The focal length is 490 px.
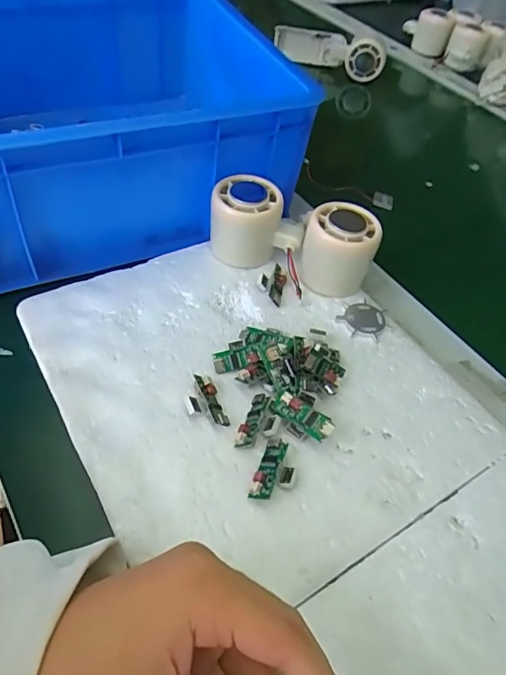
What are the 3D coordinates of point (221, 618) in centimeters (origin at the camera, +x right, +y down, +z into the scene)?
(-1.2, 10.6, 18.3)

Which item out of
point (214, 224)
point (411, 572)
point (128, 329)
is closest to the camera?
point (411, 572)

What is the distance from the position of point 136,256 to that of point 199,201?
7.1cm

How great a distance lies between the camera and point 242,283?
397mm

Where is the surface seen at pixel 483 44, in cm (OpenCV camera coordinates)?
(35.3, -44.9, 75.1)

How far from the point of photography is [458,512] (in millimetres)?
292

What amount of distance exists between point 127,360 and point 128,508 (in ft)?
0.338

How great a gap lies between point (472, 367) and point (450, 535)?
0.144m

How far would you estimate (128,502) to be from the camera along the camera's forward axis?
0.276 metres

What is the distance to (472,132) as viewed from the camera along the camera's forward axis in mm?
733

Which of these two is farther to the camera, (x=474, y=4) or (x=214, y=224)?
(x=474, y=4)

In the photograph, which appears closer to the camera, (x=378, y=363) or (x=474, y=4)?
(x=378, y=363)

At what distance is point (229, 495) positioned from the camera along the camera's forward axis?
0.923ft

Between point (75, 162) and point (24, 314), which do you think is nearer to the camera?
point (75, 162)

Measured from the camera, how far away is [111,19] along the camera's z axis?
480 millimetres

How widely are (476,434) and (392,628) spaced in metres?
0.138

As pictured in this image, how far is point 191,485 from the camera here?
284mm

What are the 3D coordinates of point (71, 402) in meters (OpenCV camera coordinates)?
(-0.117, 0.042, 0.316)

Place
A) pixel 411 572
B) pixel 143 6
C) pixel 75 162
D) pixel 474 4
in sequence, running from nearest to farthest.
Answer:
pixel 411 572 → pixel 75 162 → pixel 143 6 → pixel 474 4

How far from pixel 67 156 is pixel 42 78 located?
294 mm

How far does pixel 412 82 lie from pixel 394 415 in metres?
0.700

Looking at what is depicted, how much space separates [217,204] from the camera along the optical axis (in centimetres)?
37.9

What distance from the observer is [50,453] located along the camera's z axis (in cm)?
30.2
